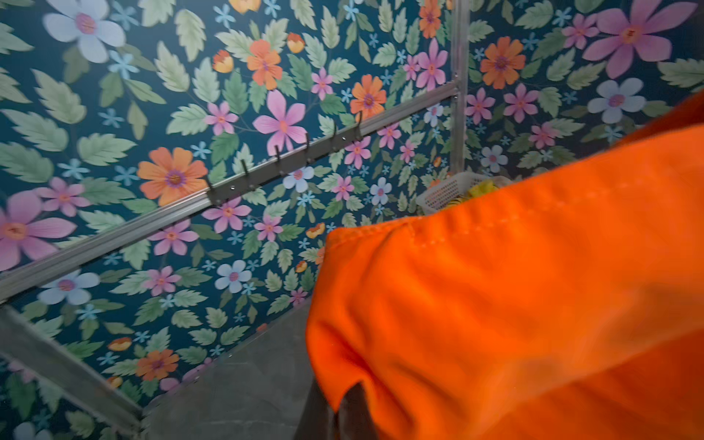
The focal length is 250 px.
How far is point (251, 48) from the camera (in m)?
0.49
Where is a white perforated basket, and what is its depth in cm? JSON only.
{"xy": [455, 185], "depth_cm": 90.8}
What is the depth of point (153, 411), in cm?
59.3
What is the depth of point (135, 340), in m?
0.57
